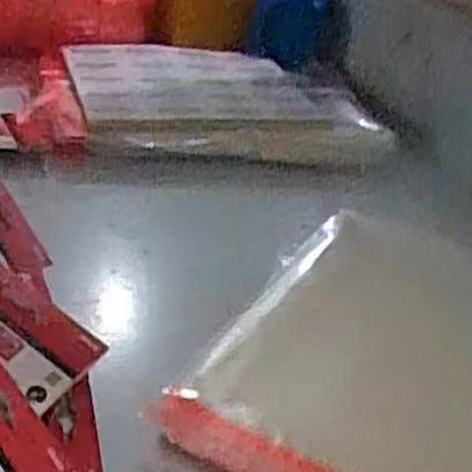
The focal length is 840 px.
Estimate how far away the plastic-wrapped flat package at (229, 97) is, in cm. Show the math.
Edges: (82, 109), (393, 131)
True size ~ 30.5 cm
Size in the image = sqrt((393 - 82)**2 + (131 - 109)**2) = 312 px
Depth = focal length * true size / size in the image = 840 * 30.5 / 312 = 82.1 cm
